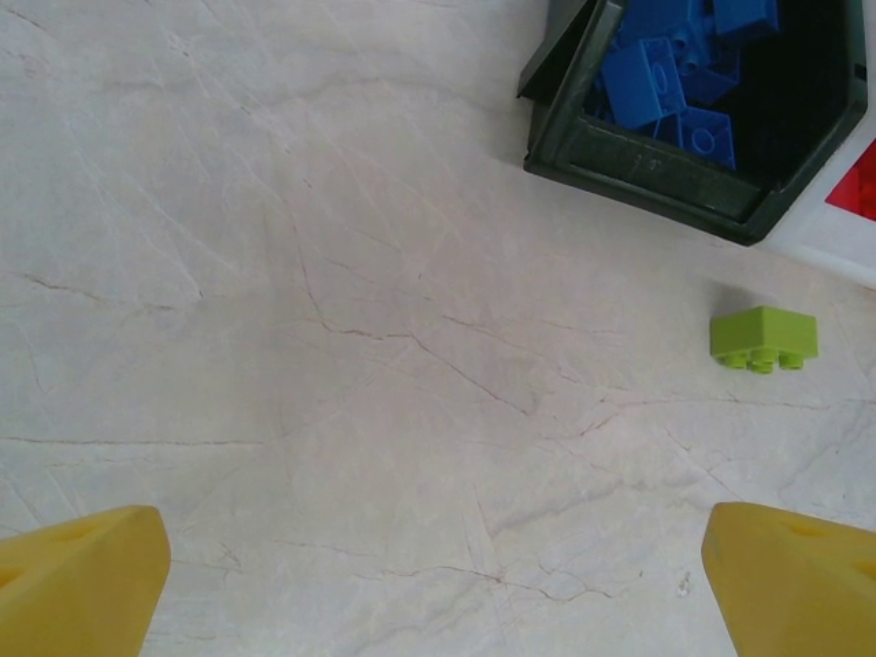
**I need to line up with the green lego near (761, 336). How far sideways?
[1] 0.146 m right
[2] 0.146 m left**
1

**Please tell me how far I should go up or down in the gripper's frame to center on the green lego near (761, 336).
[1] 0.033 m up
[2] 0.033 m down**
2

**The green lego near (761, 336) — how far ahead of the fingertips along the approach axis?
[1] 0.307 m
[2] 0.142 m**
2

